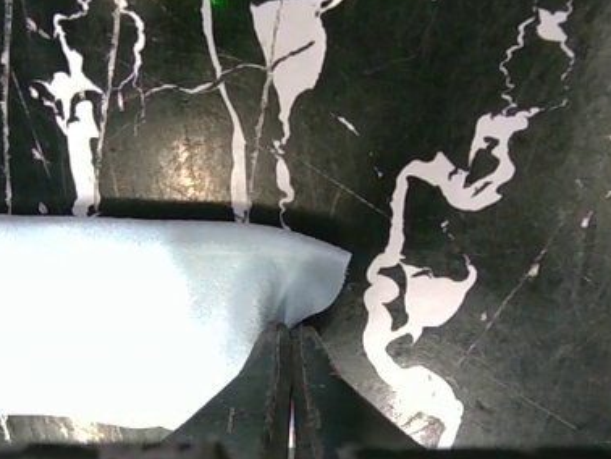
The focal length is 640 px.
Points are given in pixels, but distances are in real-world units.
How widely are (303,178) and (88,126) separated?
4.7 cm

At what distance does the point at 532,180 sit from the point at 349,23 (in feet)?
0.151

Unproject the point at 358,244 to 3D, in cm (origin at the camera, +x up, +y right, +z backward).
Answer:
(-0.3, 1.1, -13.7)

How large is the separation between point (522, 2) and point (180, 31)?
6.2 cm

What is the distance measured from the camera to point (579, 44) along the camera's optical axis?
0.111 metres

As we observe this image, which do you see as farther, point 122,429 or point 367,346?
point 122,429

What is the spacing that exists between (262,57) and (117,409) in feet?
0.342

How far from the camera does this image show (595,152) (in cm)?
11.9

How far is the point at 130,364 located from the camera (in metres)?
0.161

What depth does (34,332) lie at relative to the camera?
159 millimetres

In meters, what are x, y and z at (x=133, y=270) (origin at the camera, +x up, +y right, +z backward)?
(-0.010, -0.040, -0.145)

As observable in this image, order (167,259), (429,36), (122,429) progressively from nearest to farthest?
(429,36) → (167,259) → (122,429)

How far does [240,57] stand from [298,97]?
13 millimetres

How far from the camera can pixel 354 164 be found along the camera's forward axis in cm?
12.8

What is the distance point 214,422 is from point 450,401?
8.3cm

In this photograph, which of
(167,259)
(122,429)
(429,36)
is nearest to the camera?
(429,36)

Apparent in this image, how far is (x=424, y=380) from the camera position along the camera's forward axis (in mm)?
152

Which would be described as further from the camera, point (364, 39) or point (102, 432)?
point (102, 432)

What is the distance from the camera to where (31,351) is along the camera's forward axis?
0.163 metres

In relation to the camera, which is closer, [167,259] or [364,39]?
[364,39]

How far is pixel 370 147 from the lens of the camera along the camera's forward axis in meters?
0.126

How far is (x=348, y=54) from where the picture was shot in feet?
0.389

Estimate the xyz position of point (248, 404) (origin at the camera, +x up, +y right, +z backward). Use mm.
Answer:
(-26, -9, -94)
